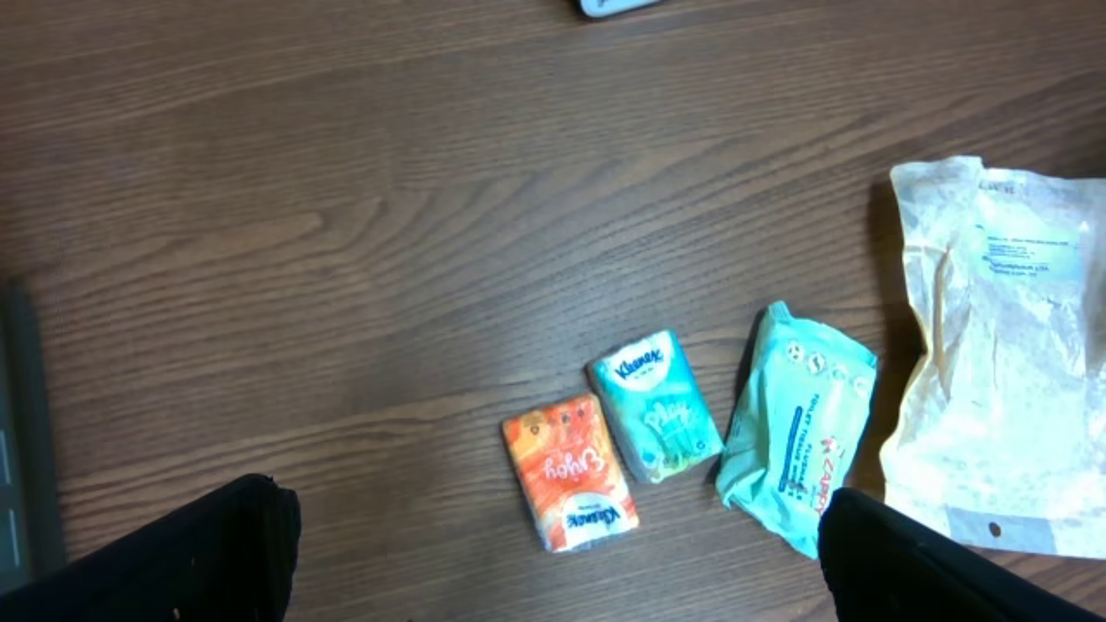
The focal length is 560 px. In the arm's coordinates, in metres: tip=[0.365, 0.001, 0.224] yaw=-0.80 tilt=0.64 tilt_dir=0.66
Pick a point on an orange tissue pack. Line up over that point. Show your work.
Orange tissue pack: at (559, 439)
Spot straight below the gripper: (521, 444)
Offset right in the image ≈ 0.019 m
Offset up in the image ≈ 0.002 m
Image right, in the arm's axes = (cos(yaw), sin(yaw)) = (cos(-0.80), sin(-0.80)) = (0.697, -0.717)
Image up, in the arm's axes = (-sin(yaw), cos(yaw)) = (0.717, 0.697)
Move = offset right × image right + offset up × image up = 0.019 × (0.697, -0.717) + 0.002 × (0.717, 0.697) = (0.015, -0.012) m
Goal = tip + move = (0.365, 0.001) + (0.015, -0.012) = (0.380, -0.011) m
Distance to move = √(0.015² + (-0.012)²) = 0.019 m
Lined up already (within 0.02 m)? 0.019 < 0.02, so yes
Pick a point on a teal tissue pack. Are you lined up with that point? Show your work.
Teal tissue pack: at (643, 379)
Spot straight below the gripper: (521, 444)
Offset right in the image ≈ 0.064 m
Offset up in the image ≈ 0.034 m
Image right, in the arm's axes = (cos(yaw), sin(yaw)) = (cos(-0.80), sin(-0.80)) = (0.697, -0.717)
Image up, in the arm's axes = (-sin(yaw), cos(yaw)) = (0.717, 0.697)
Move = offset right × image right + offset up × image up = 0.064 × (0.697, -0.717) + 0.034 × (0.717, 0.697) = (0.069, -0.022) m
Goal = tip + move = (0.365, 0.001) + (0.069, -0.022) = (0.434, -0.021) m
Distance to move = √(0.069² + (-0.022)²) = 0.072 m
Lined up (within 0.02 m)? 0.072 ≥ 0.02, so no
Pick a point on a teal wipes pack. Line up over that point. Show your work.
Teal wipes pack: at (804, 403)
Spot straight below the gripper: (521, 444)
Offset right in the image ≈ 0.158 m
Offset up in the image ≈ 0.022 m
Image right, in the arm's axes = (cos(yaw), sin(yaw)) = (cos(-0.80), sin(-0.80)) = (0.697, -0.717)
Image up, in the arm's axes = (-sin(yaw), cos(yaw)) = (0.717, 0.697)
Move = offset right × image right + offset up × image up = 0.158 × (0.697, -0.717) + 0.022 × (0.717, 0.697) = (0.126, -0.098) m
Goal = tip + move = (0.365, 0.001) + (0.126, -0.098) = (0.491, -0.097) m
Distance to move = √(0.126² + (-0.098)²) = 0.160 m
Lined up already (within 0.02 m)? 0.160 ≥ 0.02, so no
